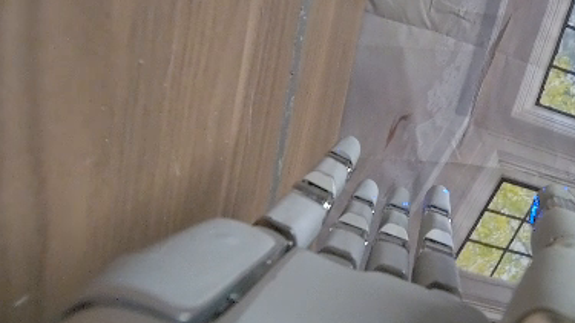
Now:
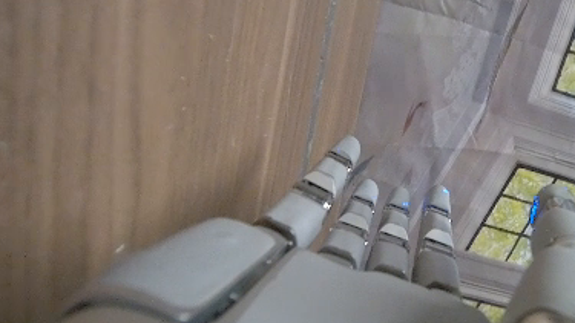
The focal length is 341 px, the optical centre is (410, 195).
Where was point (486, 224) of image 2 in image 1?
[471, 239]
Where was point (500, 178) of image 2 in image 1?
[485, 192]
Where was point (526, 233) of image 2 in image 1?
[512, 248]
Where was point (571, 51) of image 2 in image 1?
[554, 65]
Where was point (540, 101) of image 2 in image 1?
[523, 115]
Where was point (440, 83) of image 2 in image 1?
[423, 96]
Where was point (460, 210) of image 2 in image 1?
hidden
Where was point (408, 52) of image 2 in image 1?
[391, 65]
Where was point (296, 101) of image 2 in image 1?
[261, 120]
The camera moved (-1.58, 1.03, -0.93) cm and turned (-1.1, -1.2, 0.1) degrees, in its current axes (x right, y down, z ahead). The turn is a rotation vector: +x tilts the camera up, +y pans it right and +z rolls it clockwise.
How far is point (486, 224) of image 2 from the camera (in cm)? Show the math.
Same point in image 1: (471, 239)
Lens distortion: small
With the camera's turn undone = (471, 239) rotated by (1.1, 1.2, -0.1) degrees = (478, 232)
Shift in x = 478 - 486 = -8 px, too small to triangulate
Depth by eye ≈ 57.1 cm
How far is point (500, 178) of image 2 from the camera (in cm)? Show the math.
Same point in image 1: (485, 192)
Lens distortion: small
With the camera's turn undone = (485, 192) rotated by (1.1, 1.2, -0.1) degrees = (493, 185)
Shift in x = 493 - 500 = -7 px, too small to triangulate
Depth by eye ≈ 55.2 cm
